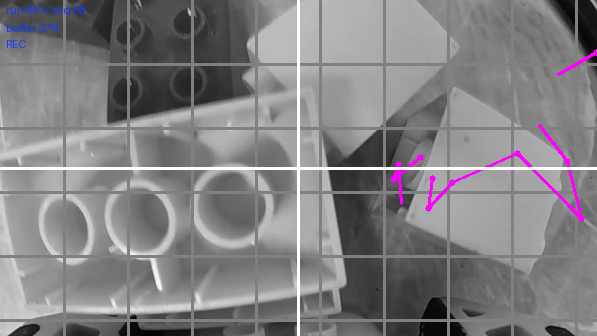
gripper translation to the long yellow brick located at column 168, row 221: 2.3 cm to the left, then 4.5 cm up, then 1.0 cm back.
